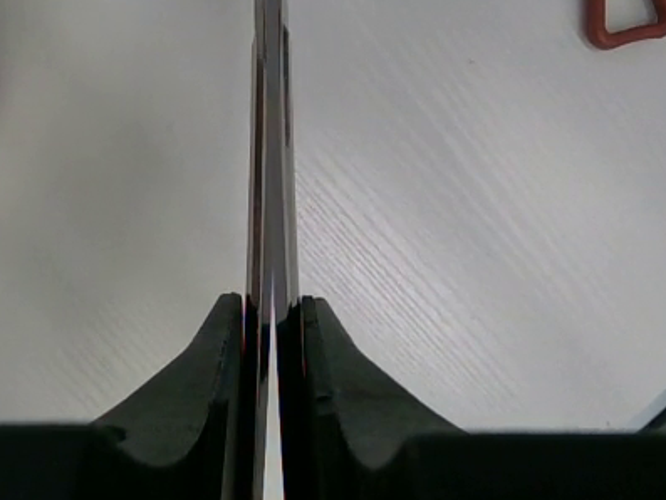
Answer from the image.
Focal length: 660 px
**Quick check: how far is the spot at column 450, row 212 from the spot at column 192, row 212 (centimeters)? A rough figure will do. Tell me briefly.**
Around 11 centimetres, point to point.

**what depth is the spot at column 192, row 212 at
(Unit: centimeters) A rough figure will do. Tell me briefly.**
Maybe 26 centimetres.

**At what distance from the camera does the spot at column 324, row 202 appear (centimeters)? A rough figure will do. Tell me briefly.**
Estimated at 27 centimetres.

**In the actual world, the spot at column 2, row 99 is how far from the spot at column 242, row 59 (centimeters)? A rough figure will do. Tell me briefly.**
It's about 10 centimetres.

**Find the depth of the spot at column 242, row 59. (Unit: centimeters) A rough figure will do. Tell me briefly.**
Maybe 26 centimetres.

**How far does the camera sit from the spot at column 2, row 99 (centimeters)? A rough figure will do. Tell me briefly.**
Roughly 25 centimetres.

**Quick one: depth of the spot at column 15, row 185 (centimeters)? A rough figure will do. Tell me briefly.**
The depth is 25 centimetres.

